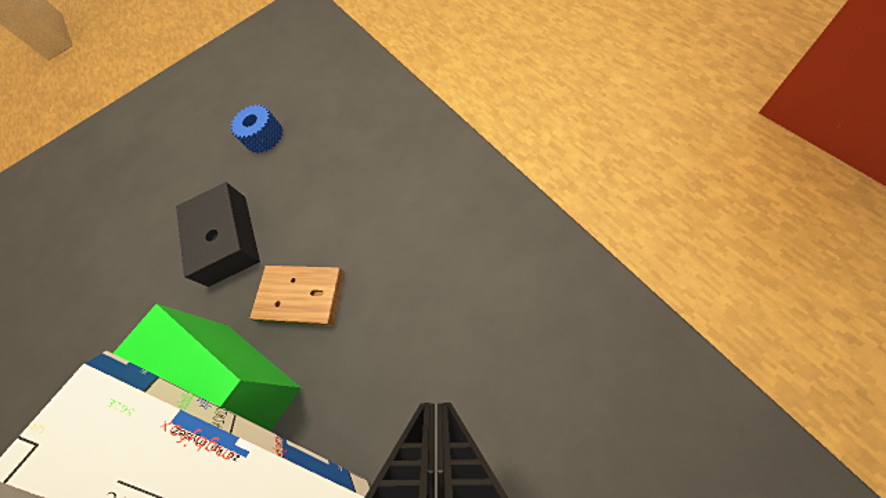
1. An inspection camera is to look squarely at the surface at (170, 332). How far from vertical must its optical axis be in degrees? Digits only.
0
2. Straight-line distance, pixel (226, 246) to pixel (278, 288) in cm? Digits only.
5.2
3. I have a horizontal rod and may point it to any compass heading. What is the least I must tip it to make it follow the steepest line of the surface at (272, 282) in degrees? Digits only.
0
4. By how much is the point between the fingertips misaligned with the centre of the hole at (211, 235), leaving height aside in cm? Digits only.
22.8
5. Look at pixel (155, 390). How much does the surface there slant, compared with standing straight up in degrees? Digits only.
1
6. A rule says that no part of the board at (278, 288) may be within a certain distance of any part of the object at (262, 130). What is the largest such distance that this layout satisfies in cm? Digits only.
12.3
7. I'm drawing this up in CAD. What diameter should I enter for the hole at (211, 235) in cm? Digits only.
1.0
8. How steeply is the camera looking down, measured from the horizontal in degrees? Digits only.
64
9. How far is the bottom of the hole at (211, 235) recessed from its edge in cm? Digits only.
0.7
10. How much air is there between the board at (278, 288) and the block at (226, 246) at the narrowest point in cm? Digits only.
1.4
